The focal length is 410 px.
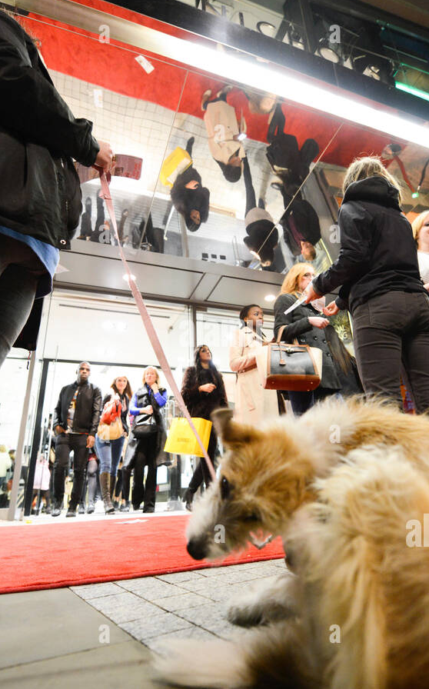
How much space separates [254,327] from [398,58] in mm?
5626

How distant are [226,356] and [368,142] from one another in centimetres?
424

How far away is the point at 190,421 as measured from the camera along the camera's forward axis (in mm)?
1418

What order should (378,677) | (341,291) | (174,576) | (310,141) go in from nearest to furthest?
(378,677), (174,576), (341,291), (310,141)

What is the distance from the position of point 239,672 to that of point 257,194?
595 centimetres

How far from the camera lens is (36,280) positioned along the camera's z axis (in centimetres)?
153

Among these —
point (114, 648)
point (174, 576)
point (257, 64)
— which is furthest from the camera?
point (257, 64)

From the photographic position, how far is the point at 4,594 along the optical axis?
1480mm

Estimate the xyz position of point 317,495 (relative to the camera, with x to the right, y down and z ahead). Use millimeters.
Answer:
(239, 351, 913)

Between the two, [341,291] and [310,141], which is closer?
[341,291]

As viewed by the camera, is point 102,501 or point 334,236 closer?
point 334,236

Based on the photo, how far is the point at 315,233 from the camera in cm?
613

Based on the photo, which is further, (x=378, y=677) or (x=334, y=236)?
(x=334, y=236)

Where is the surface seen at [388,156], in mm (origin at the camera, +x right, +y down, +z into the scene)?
(2226, -2375, 5331)

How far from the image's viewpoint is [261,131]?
16.8ft

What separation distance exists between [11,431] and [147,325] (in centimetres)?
541

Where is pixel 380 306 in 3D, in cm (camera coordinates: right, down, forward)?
(81, -18, 199)

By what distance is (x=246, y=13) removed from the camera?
650 centimetres

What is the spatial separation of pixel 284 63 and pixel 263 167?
4.81 ft

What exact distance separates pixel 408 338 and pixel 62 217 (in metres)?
1.65

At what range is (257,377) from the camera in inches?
163

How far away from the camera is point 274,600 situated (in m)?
1.05

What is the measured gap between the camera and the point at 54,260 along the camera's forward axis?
1484 mm
